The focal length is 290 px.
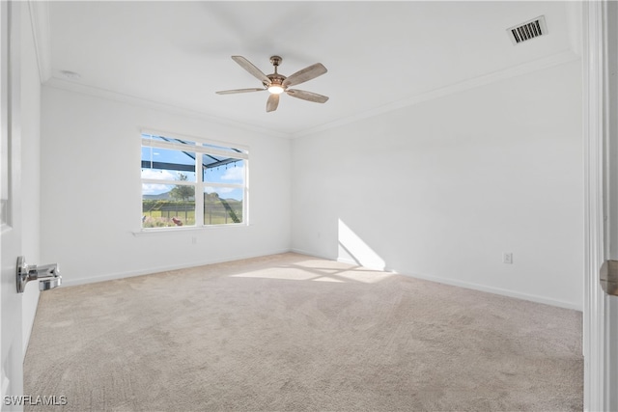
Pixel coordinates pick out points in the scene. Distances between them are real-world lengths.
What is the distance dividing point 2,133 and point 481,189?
3941mm

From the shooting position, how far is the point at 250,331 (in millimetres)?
2391

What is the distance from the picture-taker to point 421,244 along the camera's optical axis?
4.01 metres

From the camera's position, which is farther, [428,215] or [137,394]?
[428,215]

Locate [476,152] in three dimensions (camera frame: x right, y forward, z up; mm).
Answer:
(2019, 3492, 640)

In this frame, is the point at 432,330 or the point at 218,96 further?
the point at 218,96

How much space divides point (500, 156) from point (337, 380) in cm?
302

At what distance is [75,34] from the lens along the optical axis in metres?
2.55

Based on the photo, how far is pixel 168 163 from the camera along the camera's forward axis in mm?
4559

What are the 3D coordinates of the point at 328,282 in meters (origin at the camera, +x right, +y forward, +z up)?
(0.26, 3.85, -1.01)

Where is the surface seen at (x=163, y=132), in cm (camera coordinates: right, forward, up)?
(-221, 441, 112)

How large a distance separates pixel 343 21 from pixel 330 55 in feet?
1.71

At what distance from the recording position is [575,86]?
2.85 meters

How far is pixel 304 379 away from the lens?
69.4 inches

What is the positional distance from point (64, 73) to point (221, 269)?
10.2ft

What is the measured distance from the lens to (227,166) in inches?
209

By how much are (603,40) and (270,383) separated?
6.45ft

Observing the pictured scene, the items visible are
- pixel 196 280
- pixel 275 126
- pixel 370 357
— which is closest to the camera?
pixel 370 357

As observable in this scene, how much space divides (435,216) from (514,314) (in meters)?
1.45

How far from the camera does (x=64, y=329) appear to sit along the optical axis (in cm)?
242

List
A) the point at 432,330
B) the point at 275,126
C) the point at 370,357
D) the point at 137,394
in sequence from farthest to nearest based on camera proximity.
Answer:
the point at 275,126 → the point at 432,330 → the point at 370,357 → the point at 137,394

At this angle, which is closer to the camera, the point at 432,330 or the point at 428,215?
the point at 432,330

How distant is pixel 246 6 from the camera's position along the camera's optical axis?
88.2 inches
